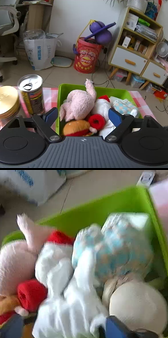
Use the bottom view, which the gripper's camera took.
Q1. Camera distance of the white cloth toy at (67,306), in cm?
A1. 20.3 cm

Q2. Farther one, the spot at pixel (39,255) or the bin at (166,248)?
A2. The spot at pixel (39,255)

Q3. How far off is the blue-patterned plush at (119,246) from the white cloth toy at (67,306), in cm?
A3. 7.6 cm

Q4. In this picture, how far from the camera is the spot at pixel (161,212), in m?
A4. 0.313 m

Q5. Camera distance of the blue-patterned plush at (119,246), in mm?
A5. 198 mm

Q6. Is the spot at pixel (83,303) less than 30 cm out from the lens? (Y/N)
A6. Y

